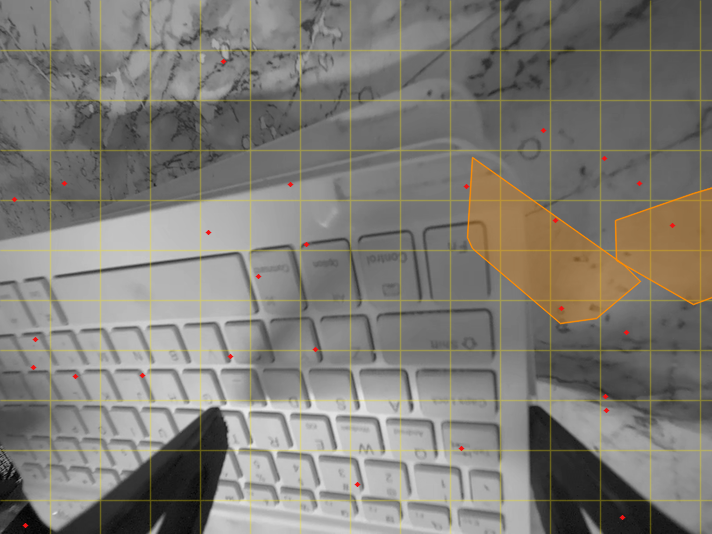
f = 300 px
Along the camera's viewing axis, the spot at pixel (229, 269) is 0.09 m out.
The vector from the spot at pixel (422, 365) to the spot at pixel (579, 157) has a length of 0.07 m.
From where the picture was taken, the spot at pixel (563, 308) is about 0.09 m away.
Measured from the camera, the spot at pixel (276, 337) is 0.09 m away.
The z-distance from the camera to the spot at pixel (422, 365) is 0.08 m.
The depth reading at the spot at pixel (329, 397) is 0.10 m.
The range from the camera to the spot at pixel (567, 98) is 0.08 m.
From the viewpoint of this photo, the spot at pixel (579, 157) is 0.08 m away.
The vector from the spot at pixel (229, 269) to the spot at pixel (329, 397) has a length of 0.05 m.
